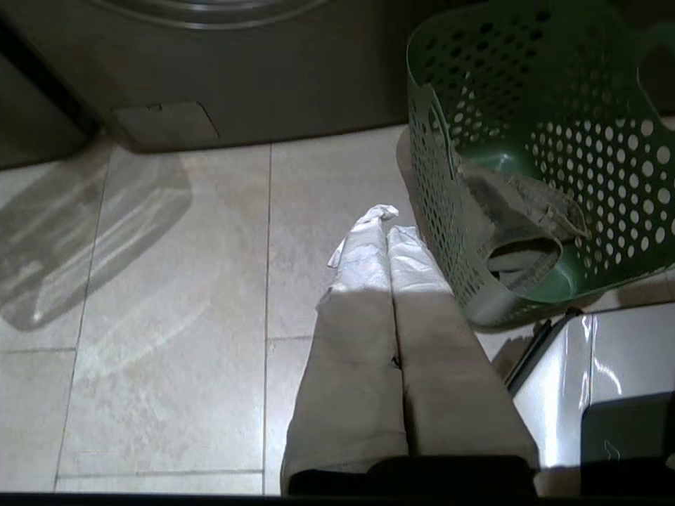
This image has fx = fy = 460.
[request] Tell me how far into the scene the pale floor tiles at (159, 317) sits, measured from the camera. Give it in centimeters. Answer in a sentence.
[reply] The pale floor tiles at (159, 317) appears at a camera distance of 79.3cm.
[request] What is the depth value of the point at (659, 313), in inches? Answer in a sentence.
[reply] From the viewpoint of this photo, the point at (659, 313) is 18.7in away.
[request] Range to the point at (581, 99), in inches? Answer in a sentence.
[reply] Seen from the camera, the point at (581, 99) lies at a depth of 25.4in.
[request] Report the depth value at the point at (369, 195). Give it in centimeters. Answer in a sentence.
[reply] The estimated depth of the point at (369, 195) from the camera is 84.1cm.
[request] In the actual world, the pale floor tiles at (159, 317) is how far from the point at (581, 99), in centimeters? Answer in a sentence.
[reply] The pale floor tiles at (159, 317) and the point at (581, 99) are 75.0cm apart.
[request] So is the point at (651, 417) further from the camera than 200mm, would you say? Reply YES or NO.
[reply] YES
